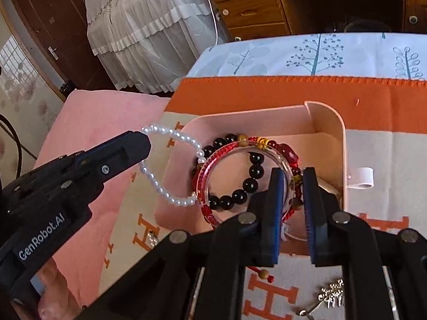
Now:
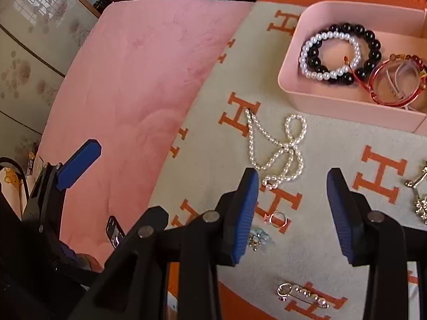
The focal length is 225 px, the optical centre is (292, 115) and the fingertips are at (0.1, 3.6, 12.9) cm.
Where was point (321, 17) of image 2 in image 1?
[202, 134]
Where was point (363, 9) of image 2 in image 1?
[238, 118]
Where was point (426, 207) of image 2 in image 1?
out of view
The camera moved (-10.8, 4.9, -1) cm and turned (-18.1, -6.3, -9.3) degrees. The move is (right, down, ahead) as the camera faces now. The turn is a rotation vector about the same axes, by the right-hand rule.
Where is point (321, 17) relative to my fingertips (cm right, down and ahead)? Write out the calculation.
In image 1: (202, 134)
Lens distortion: too large to triangulate
Depth ≈ 25.7 cm
Right of the camera ≈ 3.6 cm
Down from the camera ≈ -12.1 cm
Offset = (right, down, depth) - fingertips = (3.6, -12.1, 25.7) - (0.1, 3.6, 12.9) = (3.5, -15.7, 12.8) cm
Is that point where the fingertips would close? no
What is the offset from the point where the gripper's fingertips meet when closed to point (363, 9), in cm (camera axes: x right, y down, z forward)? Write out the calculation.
In image 1: (238, 118)
Lens distortion: too large to triangulate
Depth ≈ 23.1 cm
Right of the camera ≈ 8.2 cm
Down from the camera ≈ -12.4 cm
Offset = (right, down, depth) - fingertips = (8.2, -12.4, 23.1) - (0.1, 3.6, 12.9) = (8.1, -16.0, 10.2) cm
Is that point where the fingertips would close? no
